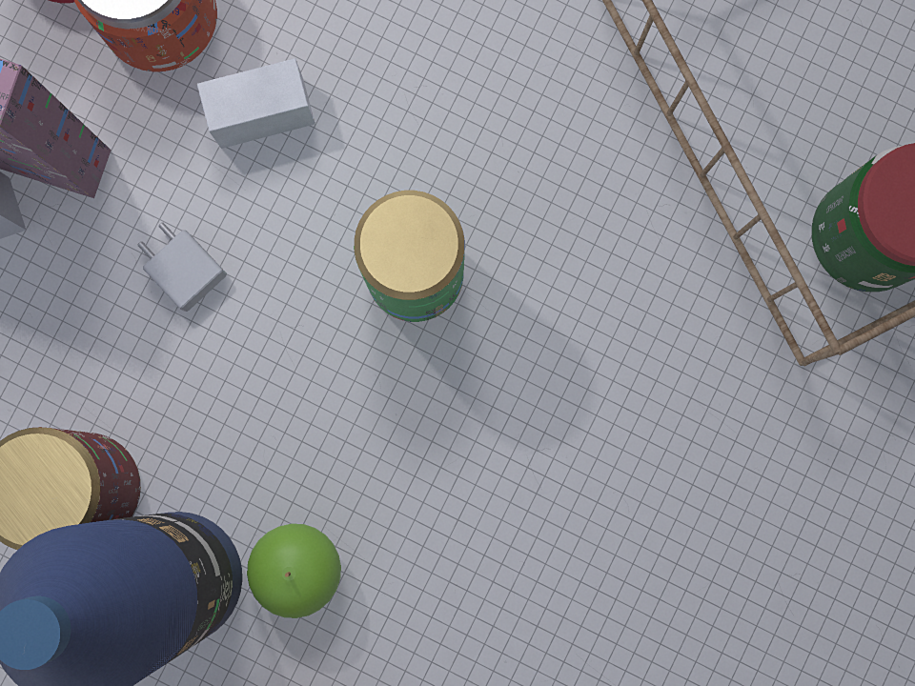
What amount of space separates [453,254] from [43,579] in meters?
0.301

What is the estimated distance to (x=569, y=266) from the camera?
899 millimetres

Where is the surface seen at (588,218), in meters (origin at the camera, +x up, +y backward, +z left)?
(0.085, -0.903, -0.090)

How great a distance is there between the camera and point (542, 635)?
875 millimetres

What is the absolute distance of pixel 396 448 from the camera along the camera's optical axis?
34.91 inches

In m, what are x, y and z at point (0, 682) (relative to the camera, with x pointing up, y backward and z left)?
(-0.225, -0.871, 0.302)

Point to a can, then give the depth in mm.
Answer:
(411, 254), 776 mm

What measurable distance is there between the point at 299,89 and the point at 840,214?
35.7cm

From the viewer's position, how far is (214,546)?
2.680 ft

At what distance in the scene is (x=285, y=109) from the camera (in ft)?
2.830

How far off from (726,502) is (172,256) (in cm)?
40.6

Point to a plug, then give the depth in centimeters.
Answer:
(182, 269), 87.7 centimeters

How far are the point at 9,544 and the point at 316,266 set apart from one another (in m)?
0.270

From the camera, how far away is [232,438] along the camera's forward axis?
88.7cm

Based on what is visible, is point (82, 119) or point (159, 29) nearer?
point (159, 29)

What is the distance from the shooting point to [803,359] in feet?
2.895

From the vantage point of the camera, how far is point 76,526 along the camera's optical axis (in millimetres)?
650

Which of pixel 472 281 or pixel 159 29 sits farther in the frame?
pixel 472 281
